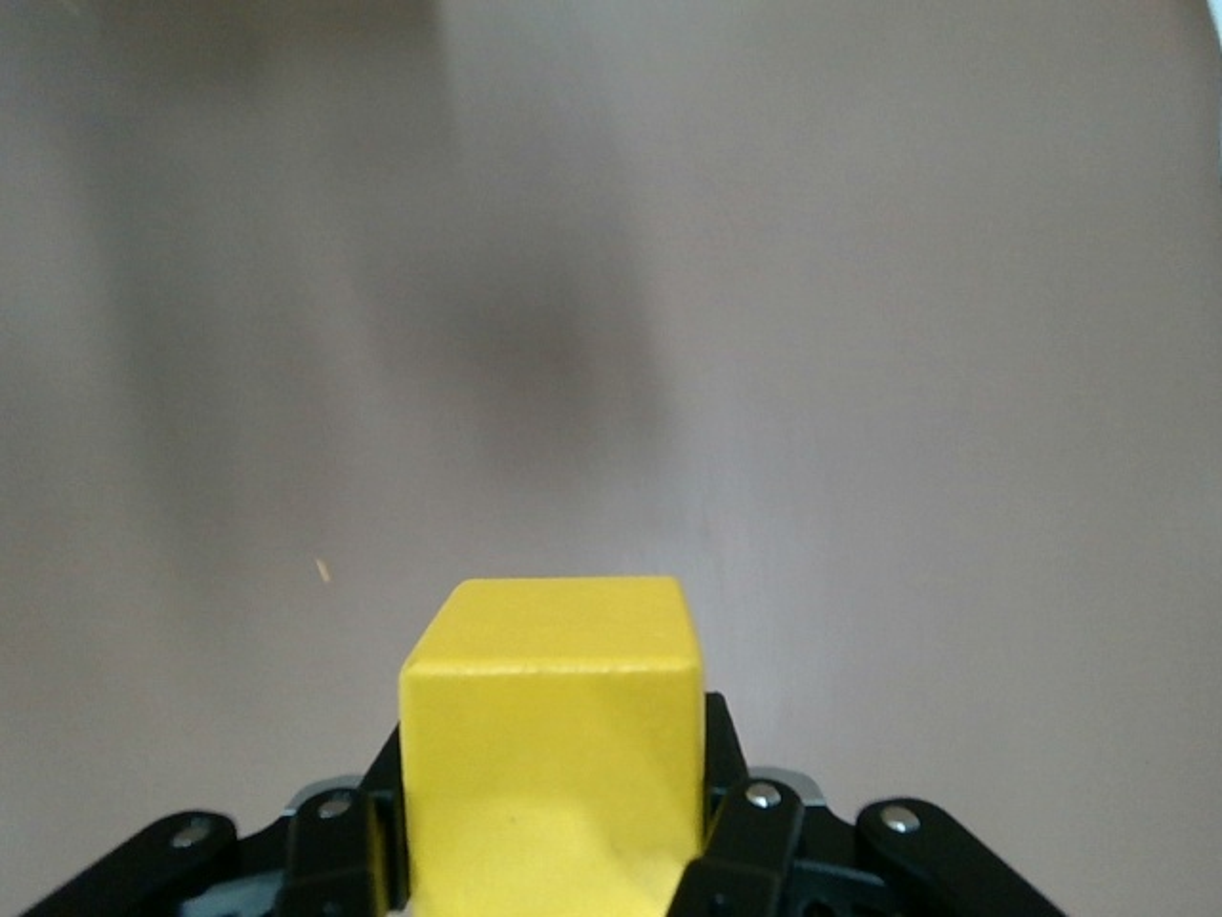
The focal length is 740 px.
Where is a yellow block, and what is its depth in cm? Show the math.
Pixel: (554, 692)
Opposite edges: (404, 750), (704, 746)
Apparent size = √((704 - 404)² + (750 - 746)²) = 300 px
Physical size ≈ 5.0 cm
Depth = focal length × physical size / apparent size = 740 × 5.0 / 300 = 12.3 cm
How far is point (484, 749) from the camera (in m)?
0.122
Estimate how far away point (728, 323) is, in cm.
37.4
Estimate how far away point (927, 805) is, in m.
0.107
